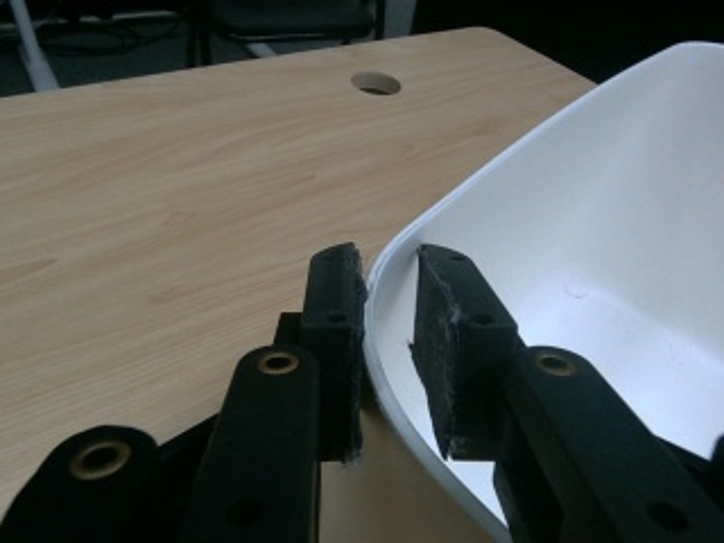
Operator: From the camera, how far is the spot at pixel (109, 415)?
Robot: 21.1 centimetres or so.
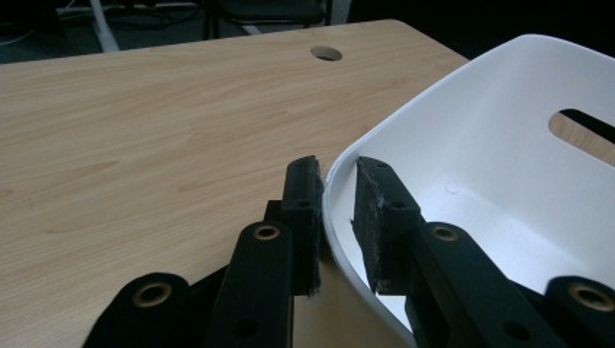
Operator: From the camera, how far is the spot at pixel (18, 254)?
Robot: 20.4 centimetres or so.
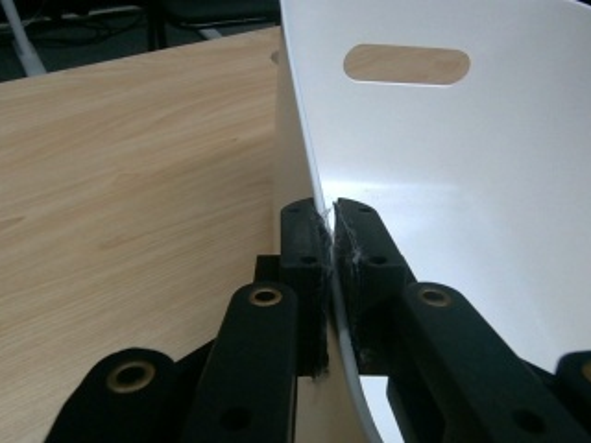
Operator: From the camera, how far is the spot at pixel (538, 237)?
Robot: 26.1 centimetres or so.
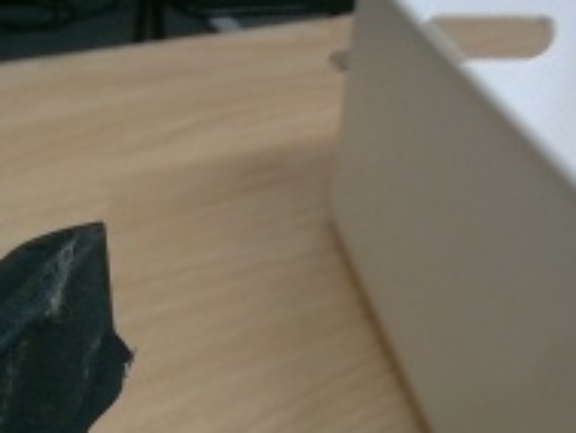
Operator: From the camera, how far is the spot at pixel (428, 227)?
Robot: 24.6 centimetres or so.
